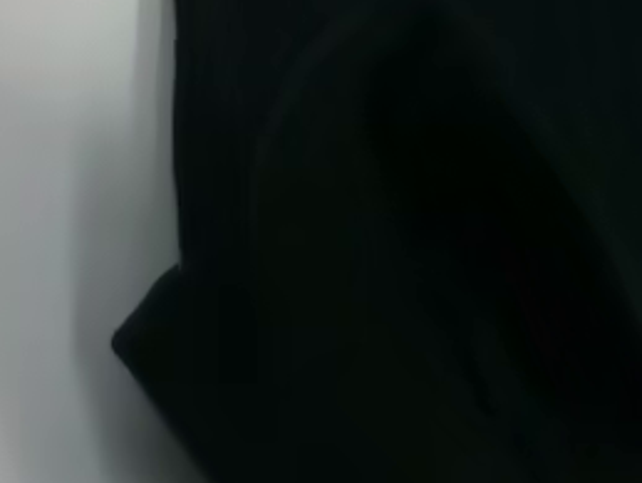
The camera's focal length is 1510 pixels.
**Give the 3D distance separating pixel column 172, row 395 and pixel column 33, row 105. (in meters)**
approx. 0.049 meters

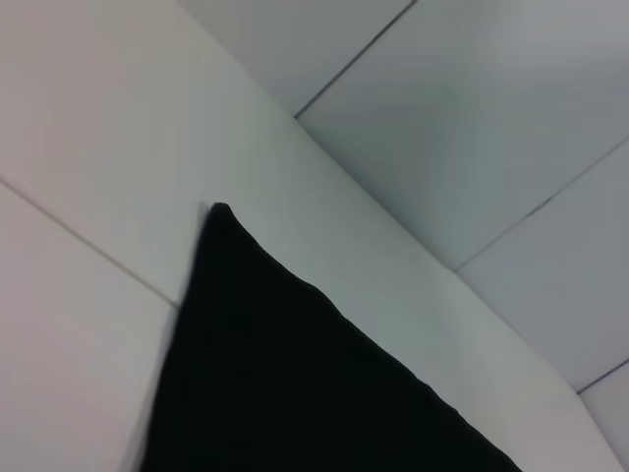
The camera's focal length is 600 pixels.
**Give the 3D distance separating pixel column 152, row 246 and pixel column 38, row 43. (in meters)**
approx. 0.172 meters

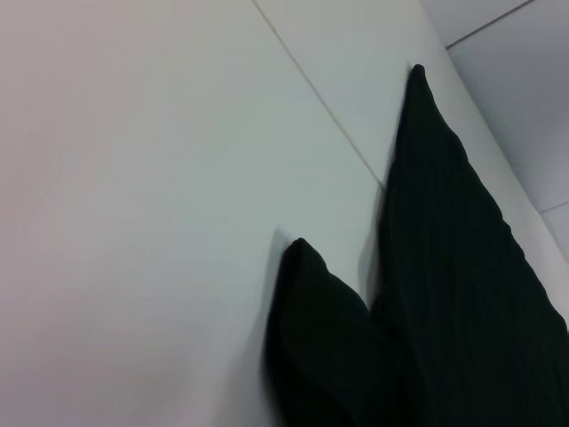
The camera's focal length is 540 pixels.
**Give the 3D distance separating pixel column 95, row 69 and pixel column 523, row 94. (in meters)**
approx. 0.853 meters

